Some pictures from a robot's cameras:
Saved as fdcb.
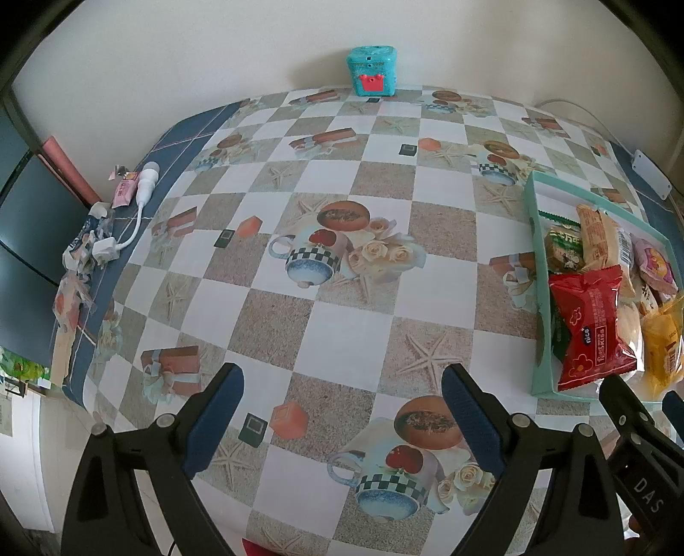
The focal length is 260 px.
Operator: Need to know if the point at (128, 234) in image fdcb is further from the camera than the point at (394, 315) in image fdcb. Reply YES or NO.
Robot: YES
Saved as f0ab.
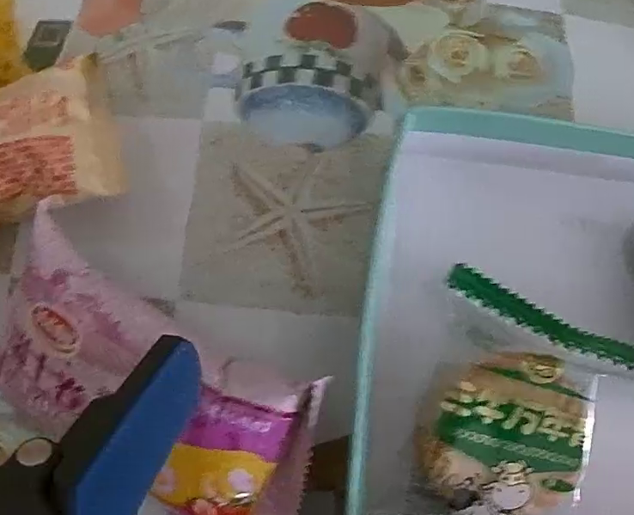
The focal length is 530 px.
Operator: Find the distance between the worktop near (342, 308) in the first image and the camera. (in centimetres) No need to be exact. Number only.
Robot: 21
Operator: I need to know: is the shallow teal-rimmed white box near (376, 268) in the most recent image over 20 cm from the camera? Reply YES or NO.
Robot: NO
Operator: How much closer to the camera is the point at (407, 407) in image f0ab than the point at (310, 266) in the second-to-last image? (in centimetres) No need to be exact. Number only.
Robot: 8
